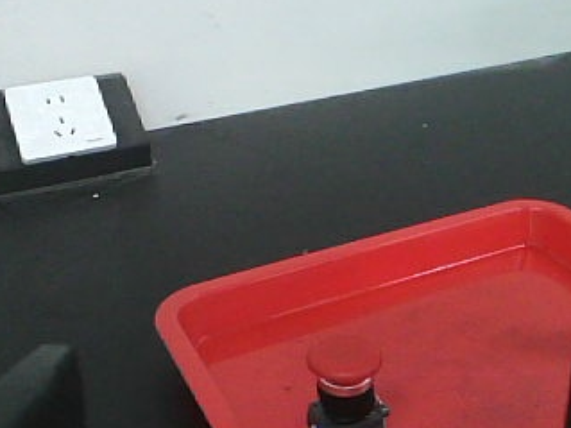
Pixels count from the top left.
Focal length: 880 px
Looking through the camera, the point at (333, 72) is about 1000 mm away.
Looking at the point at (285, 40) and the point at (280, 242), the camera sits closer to the point at (280, 242).
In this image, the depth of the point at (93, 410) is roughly 540 mm.
